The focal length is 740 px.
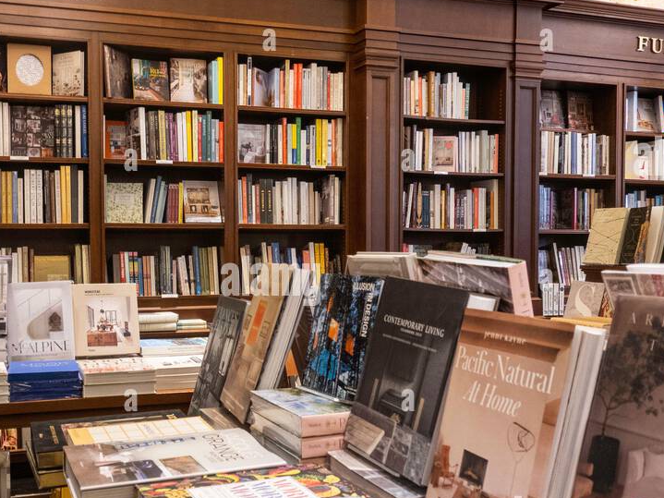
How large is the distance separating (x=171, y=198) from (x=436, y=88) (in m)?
1.79

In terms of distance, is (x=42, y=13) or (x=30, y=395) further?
(x=42, y=13)

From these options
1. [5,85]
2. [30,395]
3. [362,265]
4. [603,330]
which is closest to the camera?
[603,330]

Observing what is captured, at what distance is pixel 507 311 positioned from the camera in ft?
3.36

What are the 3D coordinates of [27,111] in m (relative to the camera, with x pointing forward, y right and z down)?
(3.86, -1.61, -0.72)

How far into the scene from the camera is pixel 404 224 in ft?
15.2

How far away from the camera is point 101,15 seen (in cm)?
394

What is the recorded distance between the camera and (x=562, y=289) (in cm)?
507

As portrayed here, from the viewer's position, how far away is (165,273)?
415 cm

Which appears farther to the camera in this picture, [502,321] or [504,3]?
[504,3]

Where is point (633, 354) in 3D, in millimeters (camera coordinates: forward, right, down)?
(808, 320, 114)

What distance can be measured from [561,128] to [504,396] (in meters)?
4.61

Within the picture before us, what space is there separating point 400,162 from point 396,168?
2.0 inches

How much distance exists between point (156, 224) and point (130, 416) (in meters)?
2.22

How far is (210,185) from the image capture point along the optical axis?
428 centimetres

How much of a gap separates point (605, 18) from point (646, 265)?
4.79 metres

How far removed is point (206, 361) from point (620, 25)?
172 inches

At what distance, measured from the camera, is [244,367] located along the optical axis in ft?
5.26

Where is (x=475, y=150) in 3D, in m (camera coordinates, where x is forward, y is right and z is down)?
(4.83, 0.89, -0.61)

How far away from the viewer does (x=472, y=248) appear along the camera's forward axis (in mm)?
4912

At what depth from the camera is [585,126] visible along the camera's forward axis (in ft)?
17.5

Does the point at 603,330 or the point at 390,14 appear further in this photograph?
the point at 390,14

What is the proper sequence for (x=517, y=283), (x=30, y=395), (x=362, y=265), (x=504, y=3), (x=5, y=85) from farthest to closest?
(x=504, y=3)
(x=5, y=85)
(x=30, y=395)
(x=362, y=265)
(x=517, y=283)
